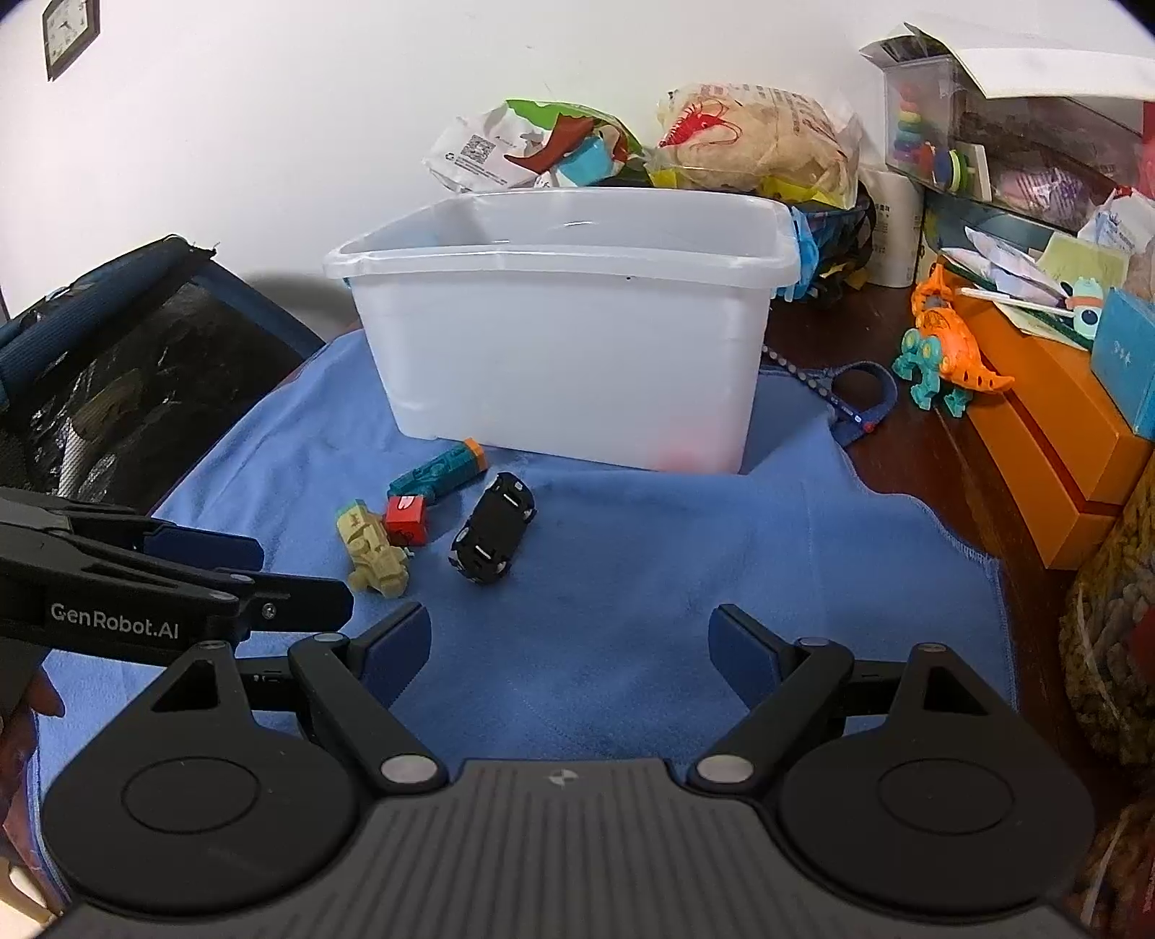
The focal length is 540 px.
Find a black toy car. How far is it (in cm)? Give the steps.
Pixel: (483, 549)
Endpoints: (471, 514), (518, 544)
Apparent size = sqrt((518 - 471)**2 + (544 - 514)**2) = 56 px
Actual size ~ 3.0 cm
Distance = focal length * actual size / apparent size = 540 * 3.0 / 56 = 28.9 cm
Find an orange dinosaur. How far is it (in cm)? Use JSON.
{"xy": [940, 347], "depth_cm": 34.4}
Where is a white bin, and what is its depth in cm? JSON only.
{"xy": [587, 324], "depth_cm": 26.9}
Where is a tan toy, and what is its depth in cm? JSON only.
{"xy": [379, 565], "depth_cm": 26.4}
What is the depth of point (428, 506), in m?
0.32
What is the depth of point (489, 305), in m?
0.28
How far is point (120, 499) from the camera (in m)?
0.51
